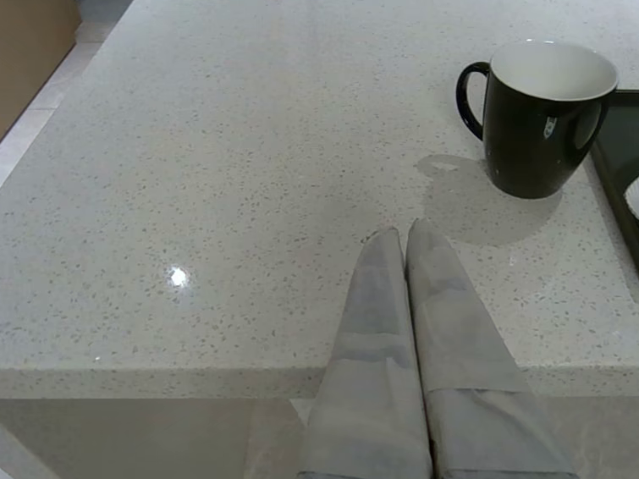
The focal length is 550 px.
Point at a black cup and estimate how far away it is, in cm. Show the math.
Position in the image: (535, 117)
Edges: (496, 187), (554, 41)
Size in the image = √((554 − 496)² + (187 − 41)²) = 157 px
Physical size ≈ 11.8 cm
Depth = focal length × physical size ÷ size in the image = 550 × 11.8 ÷ 157 = 41.3 cm
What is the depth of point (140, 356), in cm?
35.6
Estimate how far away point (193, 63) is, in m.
0.625
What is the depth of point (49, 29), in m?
2.376
